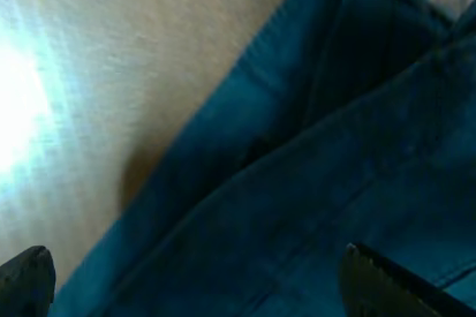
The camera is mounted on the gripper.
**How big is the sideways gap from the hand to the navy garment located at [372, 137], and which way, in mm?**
70 right

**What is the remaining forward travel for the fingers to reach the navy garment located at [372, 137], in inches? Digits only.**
2.4

